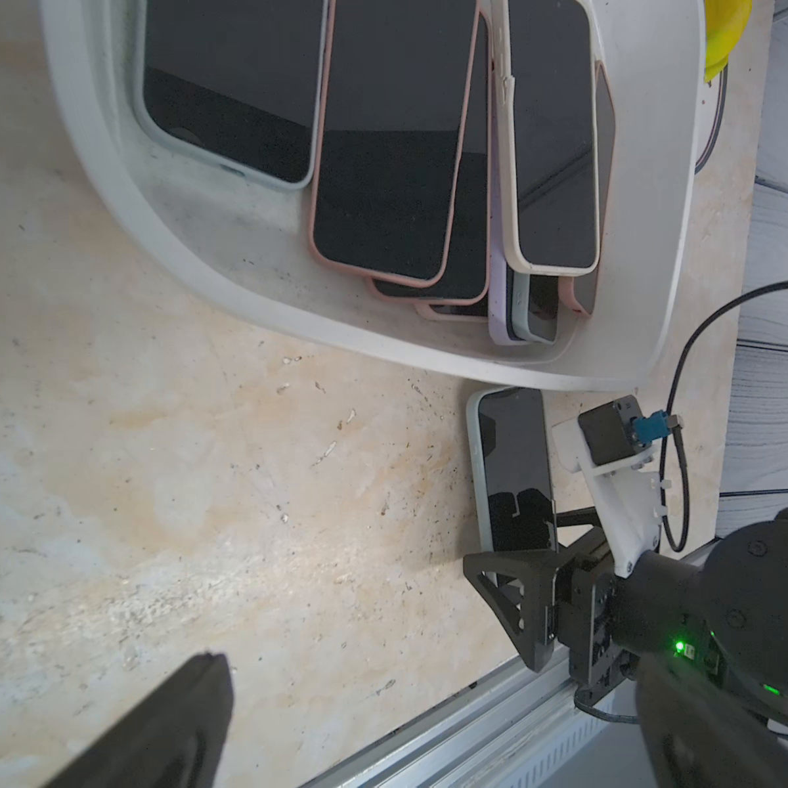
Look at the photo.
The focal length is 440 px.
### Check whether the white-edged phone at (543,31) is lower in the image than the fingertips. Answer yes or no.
No

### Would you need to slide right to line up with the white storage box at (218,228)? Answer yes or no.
No

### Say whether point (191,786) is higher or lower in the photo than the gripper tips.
Lower

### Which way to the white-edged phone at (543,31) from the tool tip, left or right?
Right

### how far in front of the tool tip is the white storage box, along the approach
6.0 inches

